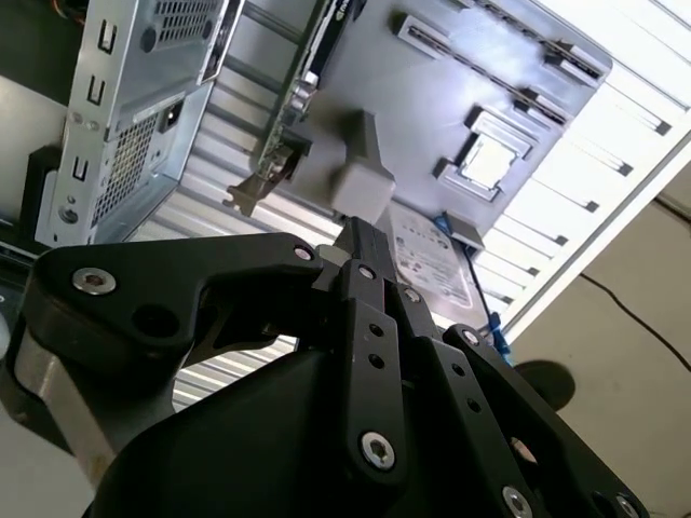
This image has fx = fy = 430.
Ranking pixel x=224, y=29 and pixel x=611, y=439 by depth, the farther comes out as pixel x=611, y=439.
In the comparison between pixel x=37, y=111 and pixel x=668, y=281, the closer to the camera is pixel x=37, y=111.
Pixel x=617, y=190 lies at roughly 37.5cm from the camera.
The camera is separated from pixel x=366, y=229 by 15.4cm.
